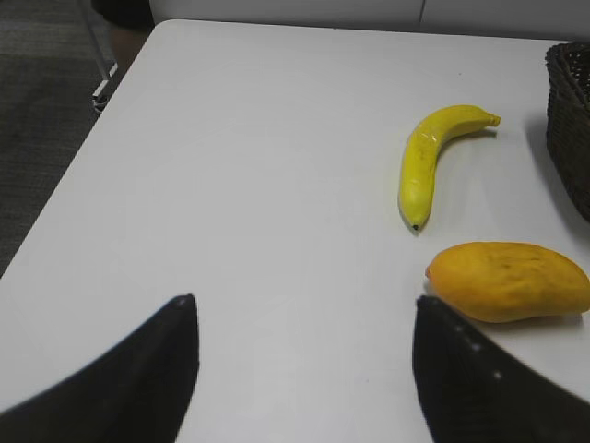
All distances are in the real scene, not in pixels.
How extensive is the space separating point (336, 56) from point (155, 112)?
23.0cm

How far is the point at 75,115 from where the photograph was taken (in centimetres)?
154.8

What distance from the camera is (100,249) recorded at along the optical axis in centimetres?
38.0

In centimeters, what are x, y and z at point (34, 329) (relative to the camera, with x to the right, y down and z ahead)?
(-19.2, 8.8, 33.4)

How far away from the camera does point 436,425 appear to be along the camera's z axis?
0.339 ft

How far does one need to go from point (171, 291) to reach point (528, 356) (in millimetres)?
263

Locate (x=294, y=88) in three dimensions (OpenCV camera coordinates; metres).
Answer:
(-0.004, -0.139, 0.523)

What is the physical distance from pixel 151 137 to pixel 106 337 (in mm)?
219

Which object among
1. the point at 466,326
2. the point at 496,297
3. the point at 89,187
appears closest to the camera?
the point at 466,326

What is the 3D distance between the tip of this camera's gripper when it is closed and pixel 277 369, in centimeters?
20.7

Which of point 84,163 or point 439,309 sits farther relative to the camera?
point 84,163

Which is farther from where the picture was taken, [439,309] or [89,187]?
[89,187]

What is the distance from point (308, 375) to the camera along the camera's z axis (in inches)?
12.15

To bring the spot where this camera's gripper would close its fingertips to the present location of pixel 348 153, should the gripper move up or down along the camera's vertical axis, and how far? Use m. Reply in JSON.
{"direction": "up", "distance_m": 0.087}

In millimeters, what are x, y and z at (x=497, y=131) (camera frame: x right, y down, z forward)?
(205, -80, 469)

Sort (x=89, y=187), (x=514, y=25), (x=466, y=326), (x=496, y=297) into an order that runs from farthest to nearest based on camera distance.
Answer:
(x=514, y=25), (x=89, y=187), (x=496, y=297), (x=466, y=326)

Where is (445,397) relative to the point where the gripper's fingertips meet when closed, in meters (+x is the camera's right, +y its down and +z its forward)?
(0.029, 0.008, -0.023)

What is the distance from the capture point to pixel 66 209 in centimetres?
40.9

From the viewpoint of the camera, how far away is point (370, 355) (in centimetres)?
31.6

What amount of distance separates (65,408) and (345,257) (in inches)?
12.21

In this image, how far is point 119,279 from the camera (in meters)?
0.36

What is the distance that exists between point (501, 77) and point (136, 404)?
0.55 meters

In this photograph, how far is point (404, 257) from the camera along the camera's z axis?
1.209ft

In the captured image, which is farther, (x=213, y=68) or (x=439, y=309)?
(x=213, y=68)

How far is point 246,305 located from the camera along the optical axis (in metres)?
0.34

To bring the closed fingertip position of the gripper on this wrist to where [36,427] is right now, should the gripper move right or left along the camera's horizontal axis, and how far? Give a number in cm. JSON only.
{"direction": "left", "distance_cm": 3.9}

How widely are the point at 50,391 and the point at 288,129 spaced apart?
0.42 metres
